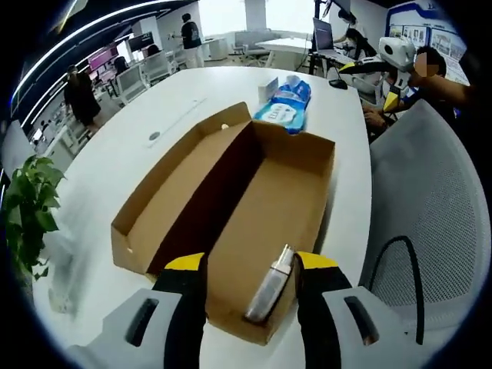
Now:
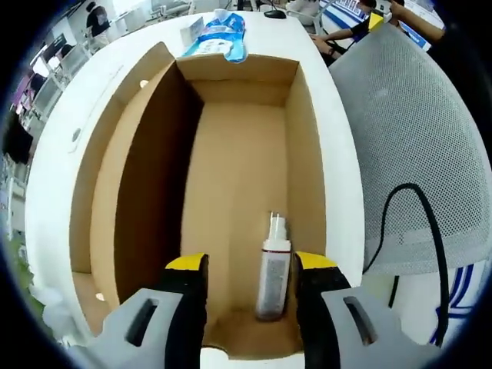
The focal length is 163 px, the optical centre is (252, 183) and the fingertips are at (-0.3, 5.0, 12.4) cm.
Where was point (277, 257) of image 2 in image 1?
[278, 274]
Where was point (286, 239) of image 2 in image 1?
[289, 265]
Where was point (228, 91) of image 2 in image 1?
[284, 154]
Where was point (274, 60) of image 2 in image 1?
[317, 139]
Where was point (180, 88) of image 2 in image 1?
[250, 140]
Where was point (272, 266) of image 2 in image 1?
[272, 279]
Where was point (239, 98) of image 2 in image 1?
[290, 161]
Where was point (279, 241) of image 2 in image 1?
[284, 265]
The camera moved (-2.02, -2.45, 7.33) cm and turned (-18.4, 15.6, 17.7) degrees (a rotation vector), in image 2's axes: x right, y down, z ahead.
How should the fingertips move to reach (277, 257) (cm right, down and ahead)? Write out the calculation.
Match in image 1: (278, 274)
Lens distortion: too large to triangulate
Estimated depth ≈ 14.6 cm
Right of the camera ≈ 2.4 cm
Down from the camera ≈ 7.2 cm
From the fingertips = (right, down, depth) − fingertips = (2.4, 7.2, 14.6) − (-0.3, 5.0, 12.4) = (2.7, 2.2, 2.2) cm
Between the fingers? no
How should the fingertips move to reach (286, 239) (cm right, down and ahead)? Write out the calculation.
Match in image 1: (289, 265)
Lens distortion: too large to triangulate
Estimated depth ≈ 15.8 cm
Right of the camera ≈ 3.5 cm
Down from the camera ≈ 5.8 cm
From the fingertips = (right, down, depth) − fingertips = (3.5, 5.8, 15.8) − (-0.3, 5.0, 12.4) = (3.8, 0.8, 3.4) cm
Between the fingers? no
